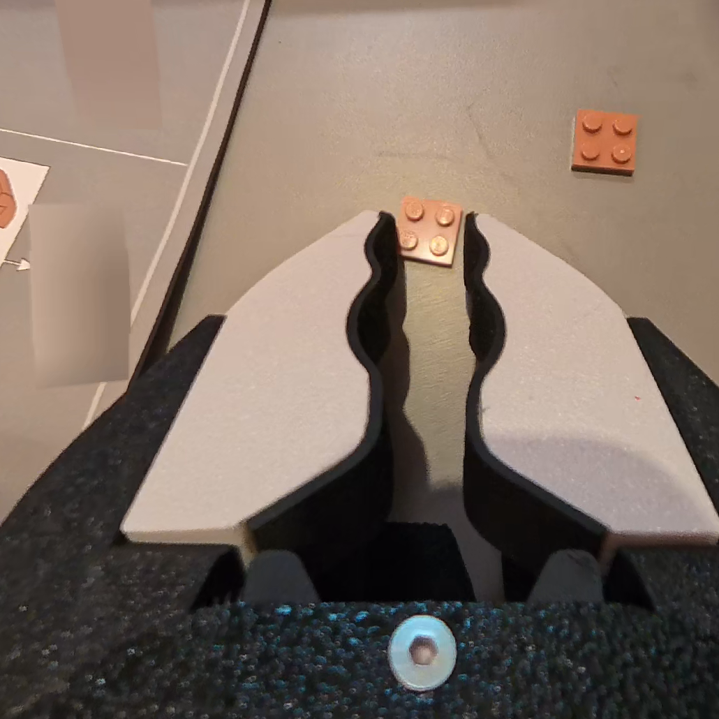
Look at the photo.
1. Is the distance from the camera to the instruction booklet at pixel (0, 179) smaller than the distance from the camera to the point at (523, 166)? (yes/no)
no
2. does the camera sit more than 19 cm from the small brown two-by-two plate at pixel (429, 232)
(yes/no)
no
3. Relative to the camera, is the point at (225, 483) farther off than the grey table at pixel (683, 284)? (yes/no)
no
